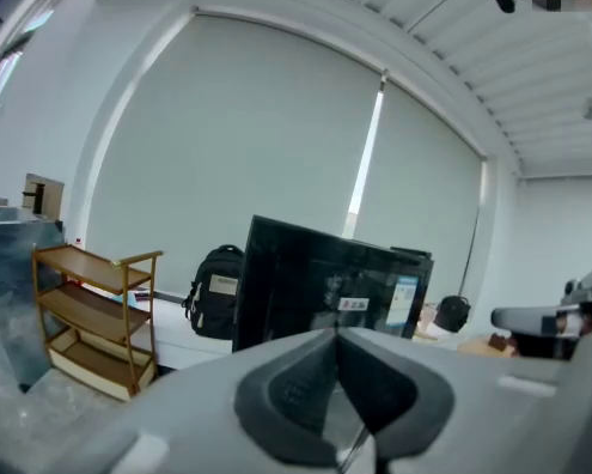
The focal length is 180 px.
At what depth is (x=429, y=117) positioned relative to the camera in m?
1.27

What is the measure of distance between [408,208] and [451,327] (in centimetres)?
130.0

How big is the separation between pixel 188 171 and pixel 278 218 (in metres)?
0.61

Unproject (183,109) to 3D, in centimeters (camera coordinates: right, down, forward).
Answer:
(-72.4, -78.0, 93.7)

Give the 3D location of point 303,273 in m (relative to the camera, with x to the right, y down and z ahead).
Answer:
(0.010, 0.055, 0.269)

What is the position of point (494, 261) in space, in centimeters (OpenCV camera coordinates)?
(224.2, 27.4, 131.5)

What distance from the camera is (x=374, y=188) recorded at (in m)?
1.22

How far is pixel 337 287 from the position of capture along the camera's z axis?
0.28m

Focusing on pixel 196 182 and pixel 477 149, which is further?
pixel 477 149

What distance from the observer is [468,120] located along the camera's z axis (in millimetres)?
1193

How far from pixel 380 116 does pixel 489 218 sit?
1.77 metres

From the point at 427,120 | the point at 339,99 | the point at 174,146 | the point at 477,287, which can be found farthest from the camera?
the point at 477,287

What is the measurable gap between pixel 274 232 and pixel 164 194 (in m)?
1.07

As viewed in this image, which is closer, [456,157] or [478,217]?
[456,157]

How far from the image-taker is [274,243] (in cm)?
25.5

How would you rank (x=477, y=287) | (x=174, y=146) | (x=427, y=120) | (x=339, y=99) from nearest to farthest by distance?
(x=174, y=146) → (x=339, y=99) → (x=427, y=120) → (x=477, y=287)

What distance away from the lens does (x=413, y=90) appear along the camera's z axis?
1.16 m

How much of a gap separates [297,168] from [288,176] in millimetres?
78

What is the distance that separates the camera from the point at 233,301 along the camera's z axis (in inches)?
34.29

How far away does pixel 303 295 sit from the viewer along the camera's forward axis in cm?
27.2

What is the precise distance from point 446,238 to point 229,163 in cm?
199.5

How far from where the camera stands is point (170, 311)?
97.4 cm
